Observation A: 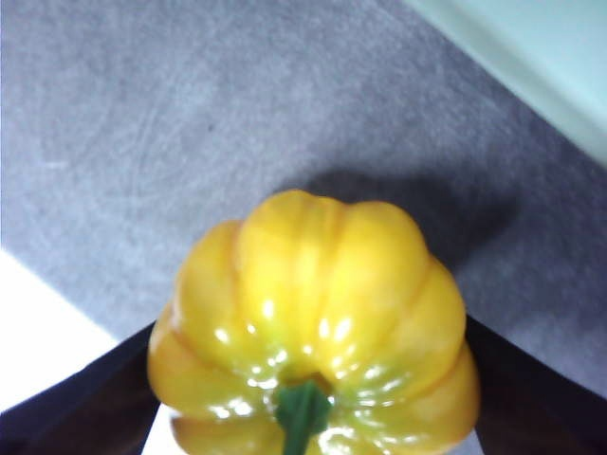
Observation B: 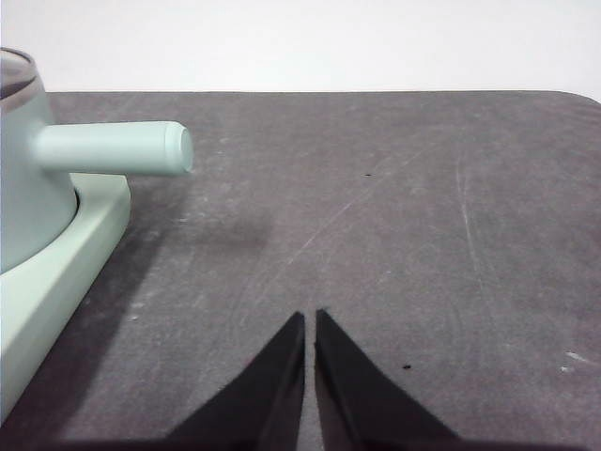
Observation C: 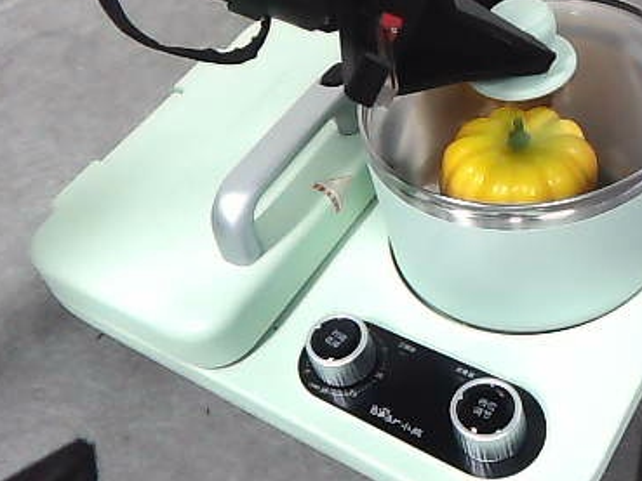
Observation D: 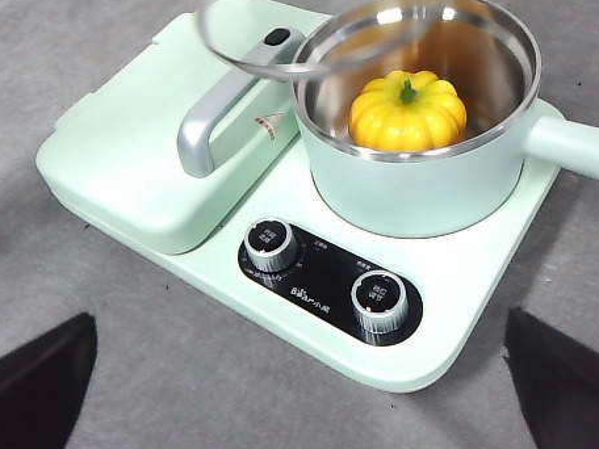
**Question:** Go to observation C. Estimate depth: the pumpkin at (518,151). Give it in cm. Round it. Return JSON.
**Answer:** {"answer_cm": 40}

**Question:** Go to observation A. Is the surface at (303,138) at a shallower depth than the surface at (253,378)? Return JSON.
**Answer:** {"answer": false}

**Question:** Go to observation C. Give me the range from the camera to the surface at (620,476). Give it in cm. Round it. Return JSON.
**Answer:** {"answer_cm": 38}

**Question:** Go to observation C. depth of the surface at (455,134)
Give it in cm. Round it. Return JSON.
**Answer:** {"answer_cm": 43}

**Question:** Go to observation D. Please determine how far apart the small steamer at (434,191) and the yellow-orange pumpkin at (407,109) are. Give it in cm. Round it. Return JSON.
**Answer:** {"answer_cm": 7}

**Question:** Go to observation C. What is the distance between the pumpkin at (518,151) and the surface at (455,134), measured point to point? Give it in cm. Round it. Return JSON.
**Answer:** {"answer_cm": 4}

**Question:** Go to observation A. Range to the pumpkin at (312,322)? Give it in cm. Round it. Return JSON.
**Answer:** {"answer_cm": 9}

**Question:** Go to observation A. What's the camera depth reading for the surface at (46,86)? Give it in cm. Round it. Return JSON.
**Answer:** {"answer_cm": 14}

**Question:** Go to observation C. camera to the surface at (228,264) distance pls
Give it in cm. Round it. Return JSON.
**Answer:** {"answer_cm": 42}

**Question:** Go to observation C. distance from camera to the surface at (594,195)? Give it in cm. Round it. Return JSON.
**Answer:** {"answer_cm": 32}

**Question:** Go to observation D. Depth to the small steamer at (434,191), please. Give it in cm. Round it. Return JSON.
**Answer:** {"answer_cm": 35}

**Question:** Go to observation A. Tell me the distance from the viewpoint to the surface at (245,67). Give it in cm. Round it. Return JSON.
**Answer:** {"answer_cm": 12}

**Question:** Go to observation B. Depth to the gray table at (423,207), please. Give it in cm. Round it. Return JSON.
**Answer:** {"answer_cm": 40}

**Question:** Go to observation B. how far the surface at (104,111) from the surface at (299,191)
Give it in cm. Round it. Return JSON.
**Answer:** {"answer_cm": 35}

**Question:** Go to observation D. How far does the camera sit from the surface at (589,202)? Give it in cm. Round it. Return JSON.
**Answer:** {"answer_cm": 45}

